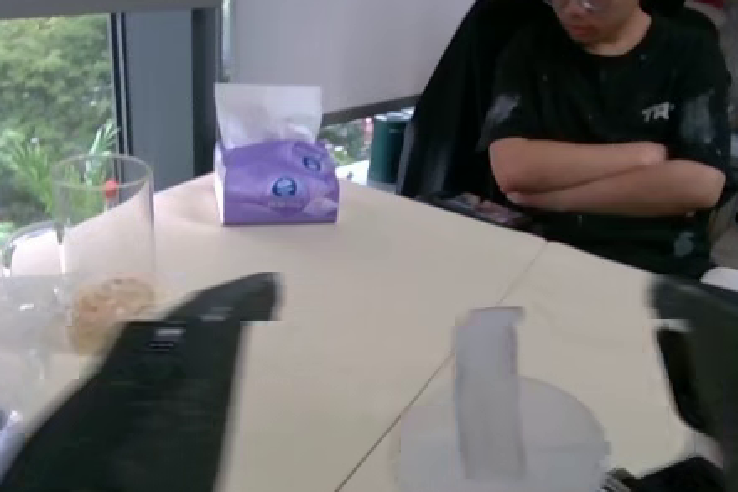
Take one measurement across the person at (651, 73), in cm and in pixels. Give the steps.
Actual span ≈ 35.7 cm
Opposite edges: (515, 34), (728, 96)
Apparent span = √((728 − 515)² + (96 − 34)²) = 222 px
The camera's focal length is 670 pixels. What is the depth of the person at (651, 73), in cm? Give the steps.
Depth = focal length × actual span / apparent span = 670 × 35.7 / 222 = 107.7 cm
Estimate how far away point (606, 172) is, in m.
1.036
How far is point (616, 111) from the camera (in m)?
1.070
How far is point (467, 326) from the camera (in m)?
0.130
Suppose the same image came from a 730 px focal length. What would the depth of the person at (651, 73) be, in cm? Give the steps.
Depth = focal length × actual span / apparent span = 730 × 35.7 / 222 = 117.4 cm
